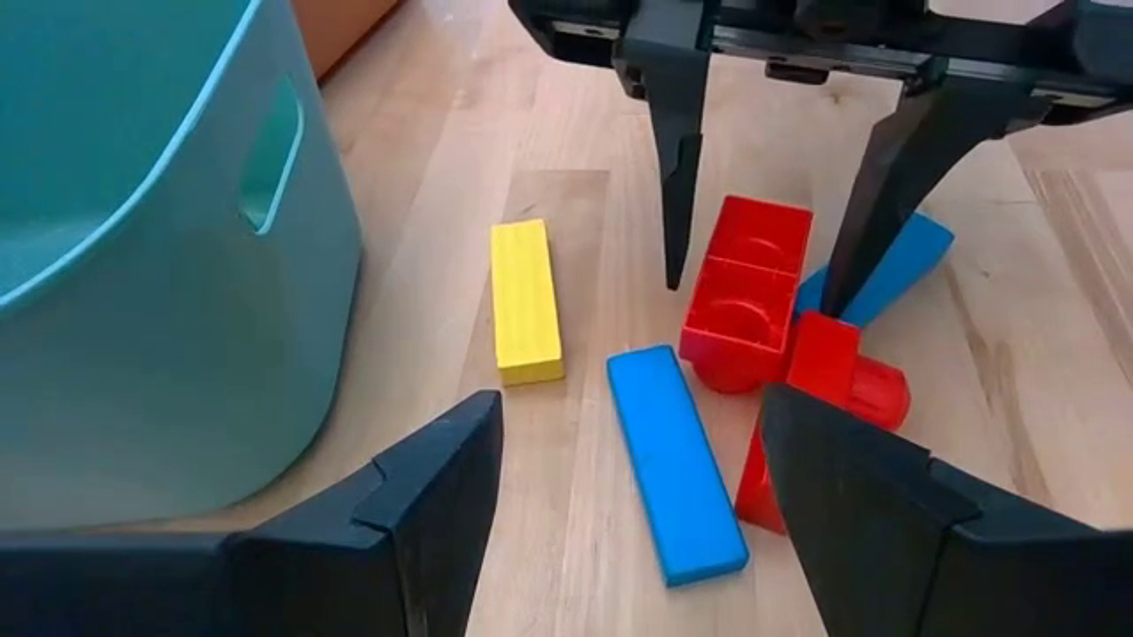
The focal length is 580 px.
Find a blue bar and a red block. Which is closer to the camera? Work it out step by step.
Blue bar: at (698, 538), depth ≈ 16.5 cm
Red block: at (737, 321), depth ≈ 18.8 cm
Depths: 16.5 < 18.8
Answer: blue bar
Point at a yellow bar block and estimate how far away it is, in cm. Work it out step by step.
Pixel: (528, 347)
Edge pixels: (494, 305), (553, 298)
Size in pixels = √((553 - 494)² + (305 - 298)²) = 59 px
True size ≈ 2.3 cm
Depth = focal length · true size / size in pixels = 580 · 2.3 / 59 = 22.6 cm
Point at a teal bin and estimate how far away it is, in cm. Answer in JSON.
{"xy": [183, 246], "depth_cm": 13.2}
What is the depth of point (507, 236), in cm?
24.1
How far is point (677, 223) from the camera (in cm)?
18.6
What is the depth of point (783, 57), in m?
0.18
